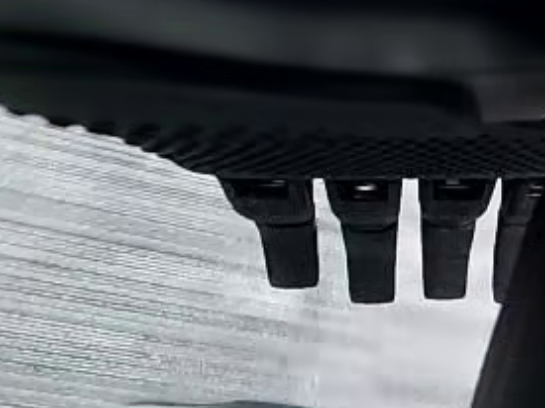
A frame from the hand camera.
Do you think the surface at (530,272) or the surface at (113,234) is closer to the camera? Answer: the surface at (530,272)
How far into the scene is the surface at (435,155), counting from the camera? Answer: ~8.2 centimeters
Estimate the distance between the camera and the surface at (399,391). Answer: ~57.9 centimeters
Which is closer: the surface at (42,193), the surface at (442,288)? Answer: the surface at (442,288)
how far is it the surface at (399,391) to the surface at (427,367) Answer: ~3.6 centimeters
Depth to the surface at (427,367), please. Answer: ~58.0 centimeters
